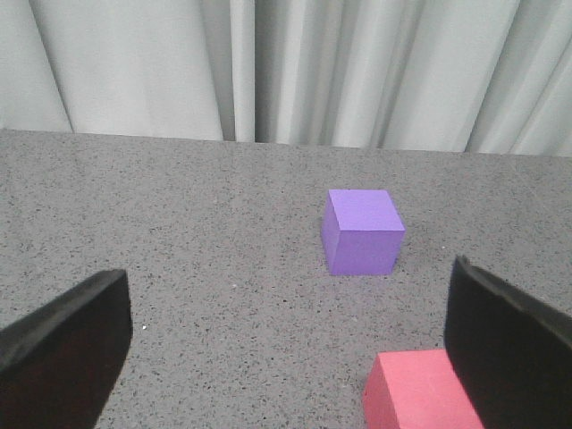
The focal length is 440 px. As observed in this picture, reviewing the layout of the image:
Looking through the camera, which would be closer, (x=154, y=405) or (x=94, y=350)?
(x=94, y=350)

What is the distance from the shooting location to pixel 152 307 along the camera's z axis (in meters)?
0.38

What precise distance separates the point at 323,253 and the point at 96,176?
0.28 m

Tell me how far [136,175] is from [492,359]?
1.611 feet

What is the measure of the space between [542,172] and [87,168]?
0.60 m

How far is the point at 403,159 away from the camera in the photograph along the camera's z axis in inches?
23.89

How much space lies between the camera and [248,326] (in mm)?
371

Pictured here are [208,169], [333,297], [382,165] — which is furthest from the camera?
[382,165]

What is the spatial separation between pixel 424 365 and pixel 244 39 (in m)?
0.41

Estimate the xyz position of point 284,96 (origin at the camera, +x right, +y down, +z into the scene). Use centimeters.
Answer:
(-0.3, -13.2, 59.1)

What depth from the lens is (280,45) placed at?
560 millimetres

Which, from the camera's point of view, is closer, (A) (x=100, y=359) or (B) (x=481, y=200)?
(A) (x=100, y=359)

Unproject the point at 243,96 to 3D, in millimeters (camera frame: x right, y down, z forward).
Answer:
(-56, -129, 572)

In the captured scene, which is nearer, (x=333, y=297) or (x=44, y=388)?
(x=44, y=388)

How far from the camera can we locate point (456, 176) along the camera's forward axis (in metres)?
0.58

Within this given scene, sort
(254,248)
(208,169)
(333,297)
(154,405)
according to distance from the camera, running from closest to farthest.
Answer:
1. (154,405)
2. (333,297)
3. (254,248)
4. (208,169)

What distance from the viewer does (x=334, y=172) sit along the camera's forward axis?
1.862ft

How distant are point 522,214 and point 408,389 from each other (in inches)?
13.59

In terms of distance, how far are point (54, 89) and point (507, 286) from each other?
584mm

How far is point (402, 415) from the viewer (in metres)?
0.26

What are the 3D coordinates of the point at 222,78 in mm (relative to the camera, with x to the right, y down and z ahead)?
(-85, -154, 580)

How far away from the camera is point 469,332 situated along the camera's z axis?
0.297 ft

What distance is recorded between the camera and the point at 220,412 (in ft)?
1.03
